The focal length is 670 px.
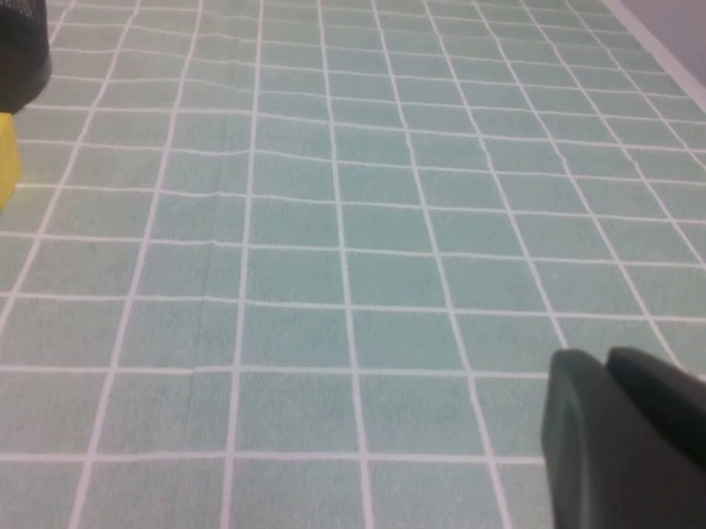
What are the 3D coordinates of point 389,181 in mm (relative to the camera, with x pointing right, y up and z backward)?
(24, 60, -406)

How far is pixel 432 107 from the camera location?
1.584 ft

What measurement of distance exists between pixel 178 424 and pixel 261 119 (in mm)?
247

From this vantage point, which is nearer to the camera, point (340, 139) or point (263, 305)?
point (263, 305)

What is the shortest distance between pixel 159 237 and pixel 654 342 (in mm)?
250

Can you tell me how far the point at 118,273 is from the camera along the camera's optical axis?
323 millimetres

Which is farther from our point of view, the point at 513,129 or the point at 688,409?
the point at 513,129

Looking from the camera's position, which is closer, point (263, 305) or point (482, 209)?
point (263, 305)

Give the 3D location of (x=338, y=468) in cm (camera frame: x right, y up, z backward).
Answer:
(-0.5, -7.2, -25.4)

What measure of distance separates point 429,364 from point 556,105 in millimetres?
291

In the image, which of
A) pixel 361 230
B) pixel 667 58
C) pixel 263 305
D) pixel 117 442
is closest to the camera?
pixel 117 442

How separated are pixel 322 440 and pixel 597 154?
299 millimetres

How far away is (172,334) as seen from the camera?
29.7cm

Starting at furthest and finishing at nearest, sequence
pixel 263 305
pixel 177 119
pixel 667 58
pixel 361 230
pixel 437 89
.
pixel 667 58, pixel 437 89, pixel 177 119, pixel 361 230, pixel 263 305

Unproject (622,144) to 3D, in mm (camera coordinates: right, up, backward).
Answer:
(188, 93, -468)

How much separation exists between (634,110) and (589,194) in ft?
0.451

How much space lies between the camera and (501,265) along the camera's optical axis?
35.6cm

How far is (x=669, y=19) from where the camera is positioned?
0.638 metres

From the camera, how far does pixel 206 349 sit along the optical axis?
0.292m

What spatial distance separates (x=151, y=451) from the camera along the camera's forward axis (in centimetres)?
25.2

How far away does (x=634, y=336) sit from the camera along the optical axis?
0.324 m

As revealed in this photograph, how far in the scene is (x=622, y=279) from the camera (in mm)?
356

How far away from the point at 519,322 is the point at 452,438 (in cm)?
8.0
